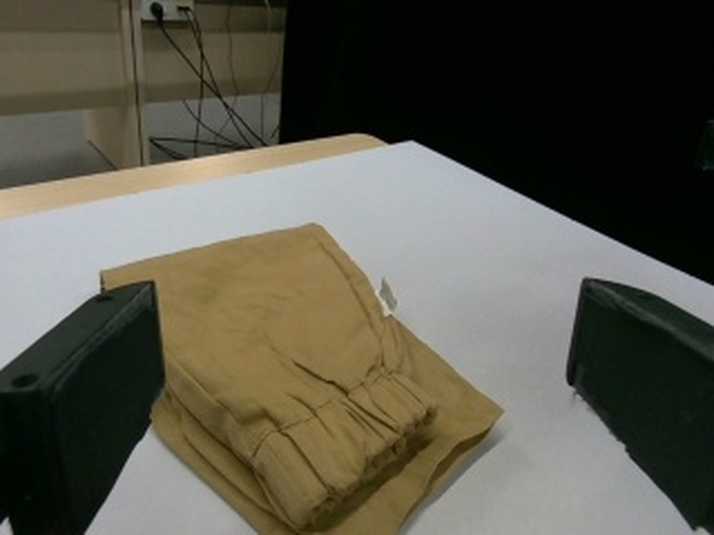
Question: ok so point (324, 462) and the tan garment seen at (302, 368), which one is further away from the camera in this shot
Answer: The tan garment seen at (302, 368)

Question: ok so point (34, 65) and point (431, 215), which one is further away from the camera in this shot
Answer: Point (34, 65)

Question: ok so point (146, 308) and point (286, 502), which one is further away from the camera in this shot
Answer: Point (286, 502)

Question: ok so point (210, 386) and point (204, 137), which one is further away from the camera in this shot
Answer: Point (204, 137)

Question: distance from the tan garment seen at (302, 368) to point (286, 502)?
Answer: 84 millimetres

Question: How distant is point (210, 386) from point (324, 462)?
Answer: 69 millimetres

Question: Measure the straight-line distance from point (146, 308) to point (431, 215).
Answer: 476 millimetres

